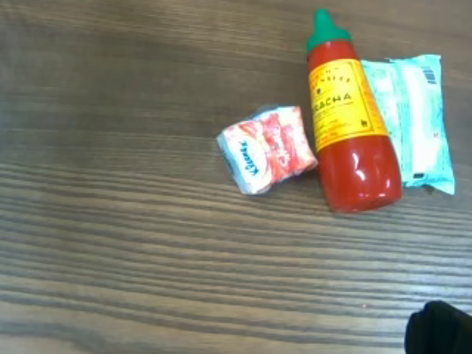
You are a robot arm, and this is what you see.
### Which is nearer the right edge of the frame, the bottle at (360, 176) or the package at (266, 146)?
the bottle

### If the image were flipped top-to-bottom, would the bottle at (360, 176) lie to the left or right of the package at (266, 146)?
right

